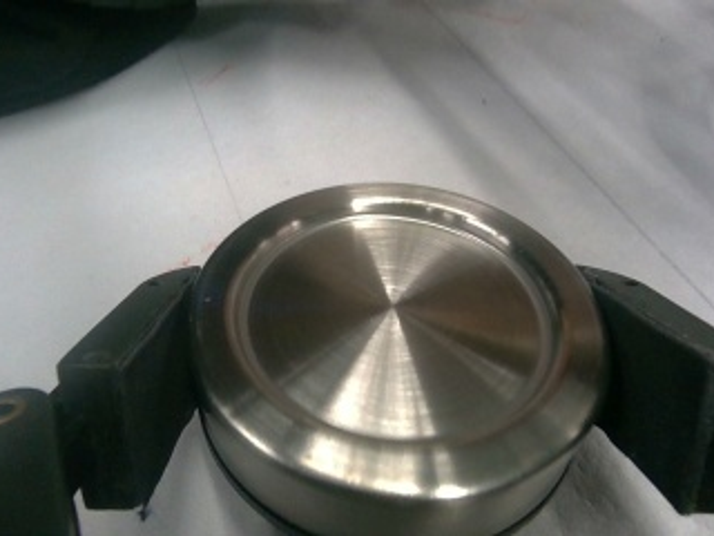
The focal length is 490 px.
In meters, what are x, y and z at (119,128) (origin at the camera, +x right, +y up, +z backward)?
(-0.077, 0.045, -0.155)

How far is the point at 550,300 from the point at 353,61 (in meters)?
0.120

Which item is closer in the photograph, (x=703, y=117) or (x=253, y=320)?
(x=253, y=320)

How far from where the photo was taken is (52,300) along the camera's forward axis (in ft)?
0.401

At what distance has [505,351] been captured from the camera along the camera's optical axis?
74 mm

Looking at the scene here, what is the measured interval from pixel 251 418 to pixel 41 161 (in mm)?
131

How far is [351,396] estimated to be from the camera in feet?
0.225

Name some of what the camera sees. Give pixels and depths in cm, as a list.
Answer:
- steel lid (398, 345): 7.5 cm

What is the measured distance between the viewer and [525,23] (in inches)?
6.81

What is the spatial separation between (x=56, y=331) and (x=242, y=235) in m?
0.065

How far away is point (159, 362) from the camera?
0.070 meters

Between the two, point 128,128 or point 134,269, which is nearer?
point 134,269

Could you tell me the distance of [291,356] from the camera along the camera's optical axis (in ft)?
0.239

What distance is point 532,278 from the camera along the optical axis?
84mm

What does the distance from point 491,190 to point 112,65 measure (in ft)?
0.456

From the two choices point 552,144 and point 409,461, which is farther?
point 552,144

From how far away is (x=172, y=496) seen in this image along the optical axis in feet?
0.307

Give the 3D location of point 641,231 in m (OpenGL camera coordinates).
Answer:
(0.072, 0.009, -0.125)
